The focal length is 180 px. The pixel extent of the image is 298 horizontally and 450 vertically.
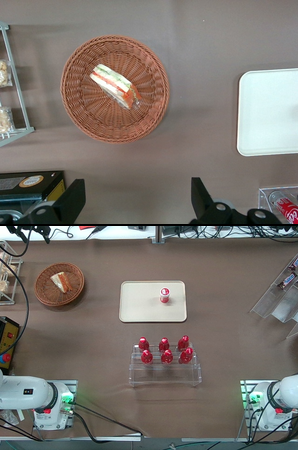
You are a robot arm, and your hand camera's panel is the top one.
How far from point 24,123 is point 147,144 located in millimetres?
395

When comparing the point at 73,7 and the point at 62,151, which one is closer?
the point at 73,7

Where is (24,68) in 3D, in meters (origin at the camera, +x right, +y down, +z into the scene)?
(-0.374, -0.136, 0.532)

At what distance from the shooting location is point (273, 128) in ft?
1.840

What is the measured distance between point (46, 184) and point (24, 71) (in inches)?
13.35

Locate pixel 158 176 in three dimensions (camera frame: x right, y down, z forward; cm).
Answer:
(2.7, 20.3, 59.8)

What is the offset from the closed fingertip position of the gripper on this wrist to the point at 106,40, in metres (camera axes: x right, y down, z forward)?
(-0.100, -0.242, 0.297)

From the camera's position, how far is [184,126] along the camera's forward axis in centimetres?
56.3

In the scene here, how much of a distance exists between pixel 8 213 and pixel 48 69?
402mm

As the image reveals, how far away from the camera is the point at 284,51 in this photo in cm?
51.8

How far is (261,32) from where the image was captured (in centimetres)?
50.8

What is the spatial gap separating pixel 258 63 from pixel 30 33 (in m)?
0.665

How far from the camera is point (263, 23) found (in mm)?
503

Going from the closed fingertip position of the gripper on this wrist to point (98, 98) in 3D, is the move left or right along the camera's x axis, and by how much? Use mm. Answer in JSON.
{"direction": "left", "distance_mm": 141}

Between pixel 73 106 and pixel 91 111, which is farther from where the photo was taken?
pixel 91 111

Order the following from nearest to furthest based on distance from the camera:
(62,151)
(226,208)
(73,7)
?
(226,208) → (73,7) → (62,151)

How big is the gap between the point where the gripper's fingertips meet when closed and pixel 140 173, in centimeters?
45.7

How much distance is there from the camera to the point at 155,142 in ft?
1.886

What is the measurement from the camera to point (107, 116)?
545 millimetres

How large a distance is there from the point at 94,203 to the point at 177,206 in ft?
0.937

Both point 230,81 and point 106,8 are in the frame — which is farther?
point 230,81

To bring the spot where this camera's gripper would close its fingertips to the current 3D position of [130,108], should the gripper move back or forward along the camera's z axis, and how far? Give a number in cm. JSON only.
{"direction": "forward", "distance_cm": 37.6}

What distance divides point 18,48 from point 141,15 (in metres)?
0.366

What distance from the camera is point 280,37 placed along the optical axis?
0.510 metres

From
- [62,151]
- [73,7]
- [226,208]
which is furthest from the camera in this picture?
[62,151]

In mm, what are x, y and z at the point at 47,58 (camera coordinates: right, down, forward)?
(-304, -164, 526)

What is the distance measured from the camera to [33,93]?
0.547 metres
